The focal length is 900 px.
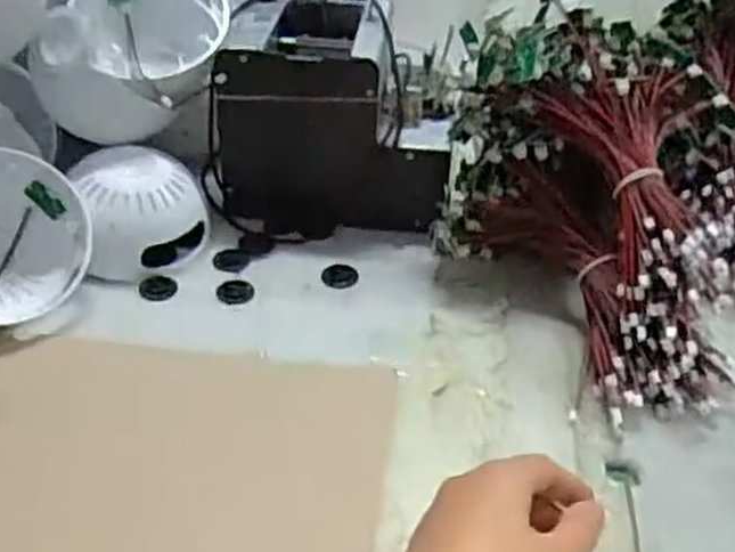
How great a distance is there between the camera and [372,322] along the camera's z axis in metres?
0.591

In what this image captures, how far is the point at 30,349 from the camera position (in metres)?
0.563

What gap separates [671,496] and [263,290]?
0.943 ft

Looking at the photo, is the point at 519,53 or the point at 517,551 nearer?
the point at 517,551

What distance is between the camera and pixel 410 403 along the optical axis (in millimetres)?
537

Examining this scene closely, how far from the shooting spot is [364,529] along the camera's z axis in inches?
18.45

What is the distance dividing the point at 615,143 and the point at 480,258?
0.415 ft

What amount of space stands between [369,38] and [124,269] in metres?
0.233

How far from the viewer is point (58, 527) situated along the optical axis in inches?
18.24

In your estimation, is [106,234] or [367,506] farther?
[106,234]

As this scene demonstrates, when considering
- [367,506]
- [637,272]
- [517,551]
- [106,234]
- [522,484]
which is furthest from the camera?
[106,234]

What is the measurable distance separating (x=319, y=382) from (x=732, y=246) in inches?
11.70

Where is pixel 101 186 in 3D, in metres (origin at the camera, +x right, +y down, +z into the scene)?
(-0.178, -0.060, 0.598)

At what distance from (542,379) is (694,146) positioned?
20.6cm

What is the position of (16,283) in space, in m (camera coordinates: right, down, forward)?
(-0.231, 0.005, 0.586)

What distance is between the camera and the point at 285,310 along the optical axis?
23.58 inches

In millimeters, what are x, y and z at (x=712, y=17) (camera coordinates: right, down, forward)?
(258, -193, 680)

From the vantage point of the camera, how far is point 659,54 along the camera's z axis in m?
0.636

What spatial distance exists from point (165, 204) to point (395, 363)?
198 millimetres

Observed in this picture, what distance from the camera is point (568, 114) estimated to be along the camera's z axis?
1.881 feet

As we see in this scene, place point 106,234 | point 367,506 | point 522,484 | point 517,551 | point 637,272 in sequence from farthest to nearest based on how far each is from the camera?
point 106,234 > point 637,272 > point 367,506 > point 522,484 > point 517,551

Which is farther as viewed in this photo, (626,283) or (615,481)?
(626,283)

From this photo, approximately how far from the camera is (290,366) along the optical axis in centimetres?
55.9
